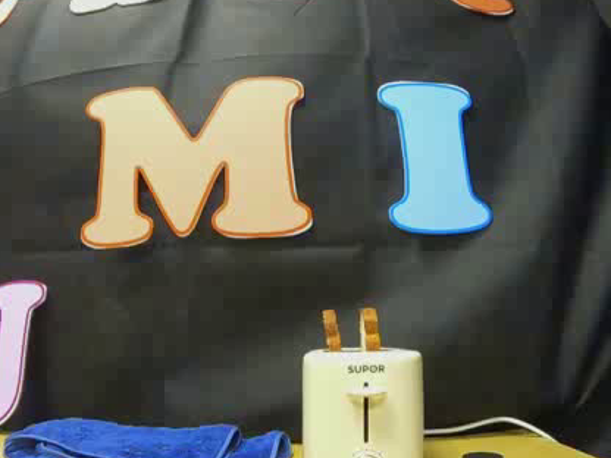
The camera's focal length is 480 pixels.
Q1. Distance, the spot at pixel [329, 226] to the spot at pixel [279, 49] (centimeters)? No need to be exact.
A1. Approximately 42 centimeters

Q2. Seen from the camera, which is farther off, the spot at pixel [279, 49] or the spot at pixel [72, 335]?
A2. The spot at pixel [279, 49]

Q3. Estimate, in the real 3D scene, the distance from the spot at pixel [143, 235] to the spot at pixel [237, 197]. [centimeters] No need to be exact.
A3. Approximately 17 centimeters

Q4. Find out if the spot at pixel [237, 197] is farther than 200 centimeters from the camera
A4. No

